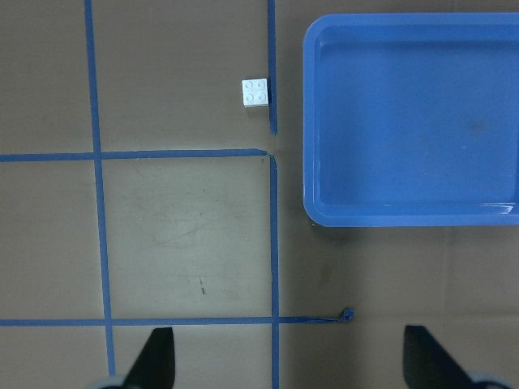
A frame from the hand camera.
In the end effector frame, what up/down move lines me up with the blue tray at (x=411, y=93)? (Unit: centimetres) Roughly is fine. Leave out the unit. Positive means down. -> -16
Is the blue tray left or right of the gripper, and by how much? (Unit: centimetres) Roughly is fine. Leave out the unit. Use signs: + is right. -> 19
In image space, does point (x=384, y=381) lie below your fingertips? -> yes
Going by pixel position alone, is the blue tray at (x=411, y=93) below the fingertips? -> no
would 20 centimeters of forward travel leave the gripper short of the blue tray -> yes
